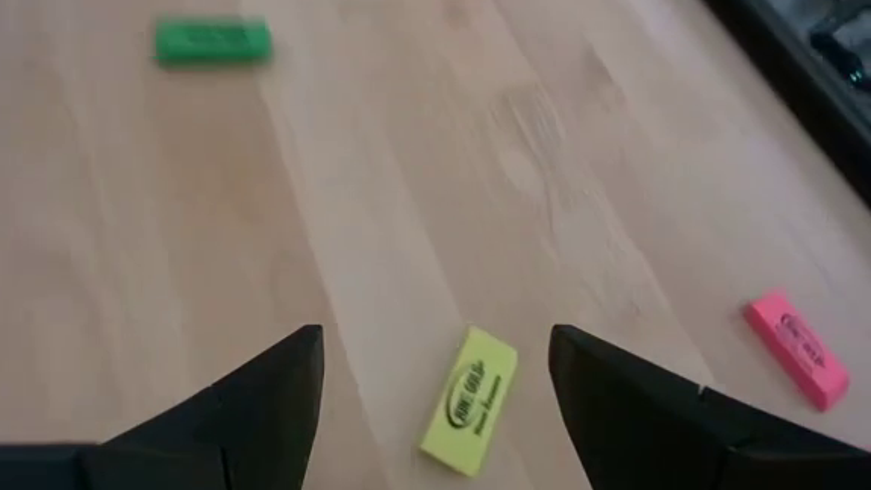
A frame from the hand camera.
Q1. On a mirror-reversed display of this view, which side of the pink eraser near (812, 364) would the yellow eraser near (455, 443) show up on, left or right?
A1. Right.

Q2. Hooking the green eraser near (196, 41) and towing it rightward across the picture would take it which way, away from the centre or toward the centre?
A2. Toward the centre.

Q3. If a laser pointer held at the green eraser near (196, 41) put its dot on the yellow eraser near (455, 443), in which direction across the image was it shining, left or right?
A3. Right.

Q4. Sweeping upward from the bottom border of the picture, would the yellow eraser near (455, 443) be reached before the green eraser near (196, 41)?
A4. Yes.

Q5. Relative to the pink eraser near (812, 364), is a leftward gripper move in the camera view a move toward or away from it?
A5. Away from.

